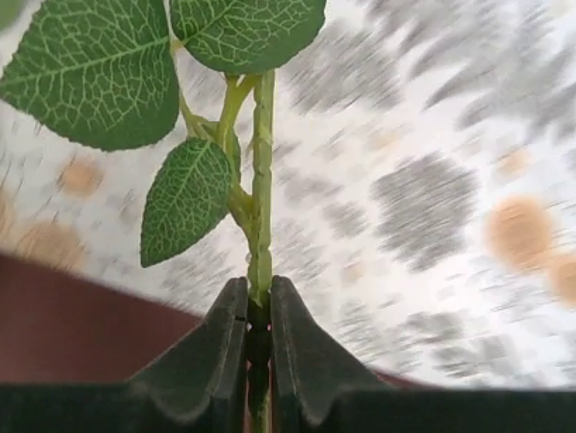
Prompt: is point (347, 120) further away than 10 centimeters from cam
Yes or no?
Response: yes

Prompt: I'm trying to tell which is farther from the camera, point (9, 196) or point (500, 265).
Response: My answer is point (500, 265).

Prompt: Could you estimate how far point (403, 133) is from the camera? Answer in centimetres.
Response: 30.4 centimeters.

